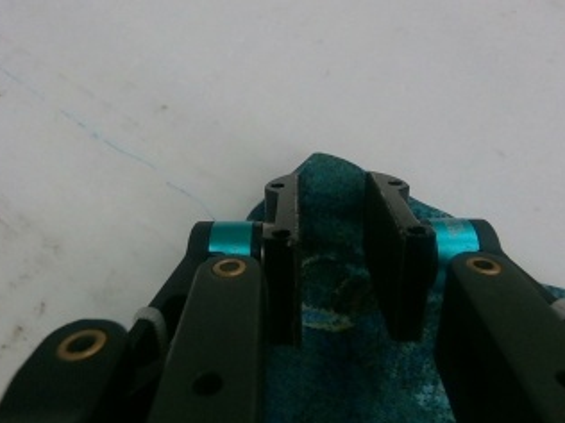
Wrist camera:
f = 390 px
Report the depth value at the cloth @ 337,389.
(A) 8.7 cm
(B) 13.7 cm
(A)
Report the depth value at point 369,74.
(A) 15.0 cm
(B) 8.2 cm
(A)
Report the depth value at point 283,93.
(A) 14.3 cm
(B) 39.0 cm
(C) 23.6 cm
(A)
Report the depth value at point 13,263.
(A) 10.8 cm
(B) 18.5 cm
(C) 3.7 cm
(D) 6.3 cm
(A)
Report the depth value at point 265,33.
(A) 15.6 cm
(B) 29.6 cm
(A)
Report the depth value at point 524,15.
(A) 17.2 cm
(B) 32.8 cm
(A)
